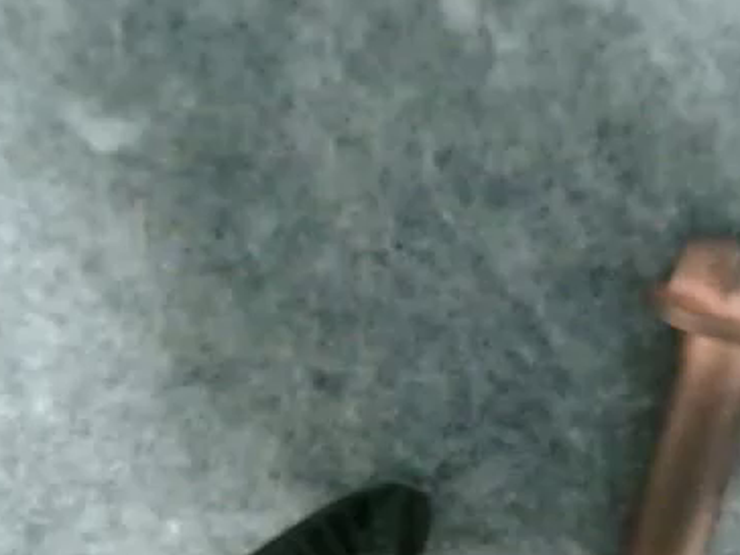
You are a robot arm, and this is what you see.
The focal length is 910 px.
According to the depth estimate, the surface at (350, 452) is 10.7 cm from the camera.
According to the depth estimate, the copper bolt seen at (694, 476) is 9.4 cm from the camera.
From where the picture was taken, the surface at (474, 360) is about 10.1 cm away.
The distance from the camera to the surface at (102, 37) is 10.4 cm.
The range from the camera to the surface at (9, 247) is 11.1 cm.
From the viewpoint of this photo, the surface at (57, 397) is 11.4 cm away.
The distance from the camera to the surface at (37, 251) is 11.1 cm.
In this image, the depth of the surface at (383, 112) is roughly 9.7 cm.
